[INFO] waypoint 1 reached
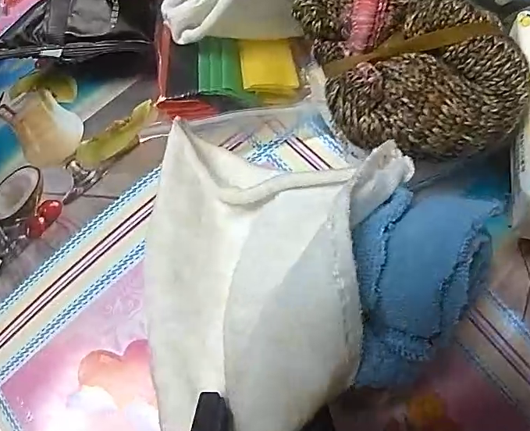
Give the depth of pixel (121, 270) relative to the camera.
I'd say 15.1 cm.
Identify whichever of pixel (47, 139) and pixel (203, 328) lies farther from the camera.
I think pixel (47, 139).
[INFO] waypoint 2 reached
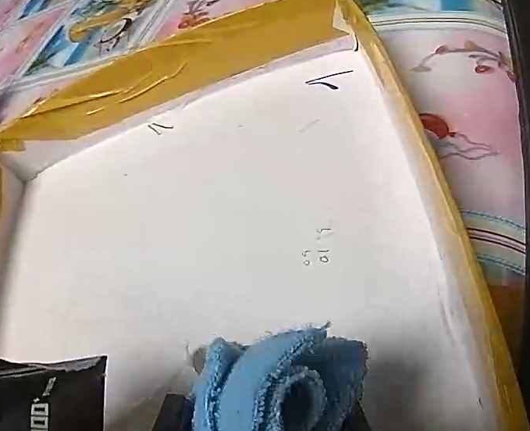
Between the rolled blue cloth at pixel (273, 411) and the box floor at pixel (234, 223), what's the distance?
Roughly 11.7 cm in a straight line.
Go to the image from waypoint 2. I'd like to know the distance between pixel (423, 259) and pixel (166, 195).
It comes to 12.5 cm.
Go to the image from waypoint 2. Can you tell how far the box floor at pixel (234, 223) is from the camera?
The camera is 20.3 cm from the box floor at pixel (234, 223).
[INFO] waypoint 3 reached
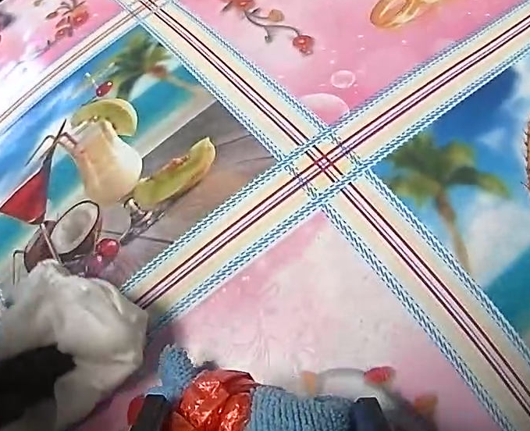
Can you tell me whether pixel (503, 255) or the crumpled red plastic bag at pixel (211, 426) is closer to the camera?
It's the crumpled red plastic bag at pixel (211, 426).
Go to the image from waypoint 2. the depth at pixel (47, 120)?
26.2 cm or so.
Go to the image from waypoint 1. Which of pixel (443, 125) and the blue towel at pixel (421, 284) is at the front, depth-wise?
The closer one is the blue towel at pixel (421, 284).
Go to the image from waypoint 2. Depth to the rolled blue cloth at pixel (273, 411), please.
It's 9.3 cm away.
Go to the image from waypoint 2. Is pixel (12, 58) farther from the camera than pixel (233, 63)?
Yep.
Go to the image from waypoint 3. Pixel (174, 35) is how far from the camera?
Its depth is about 22.1 cm.
